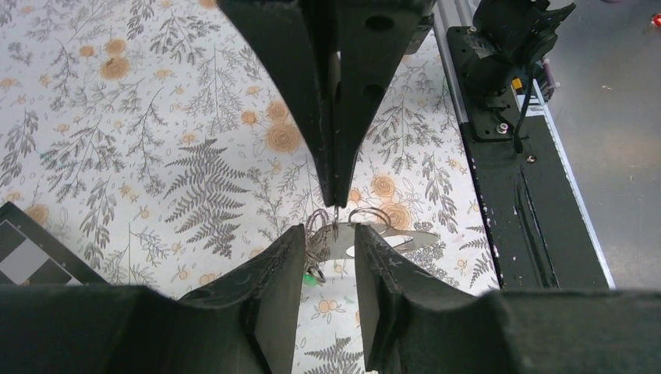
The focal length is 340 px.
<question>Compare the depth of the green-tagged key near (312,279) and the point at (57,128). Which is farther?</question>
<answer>the point at (57,128)</answer>
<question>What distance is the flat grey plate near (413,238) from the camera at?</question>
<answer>389mm</answer>
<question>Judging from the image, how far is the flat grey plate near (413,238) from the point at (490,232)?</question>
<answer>93mm</answer>
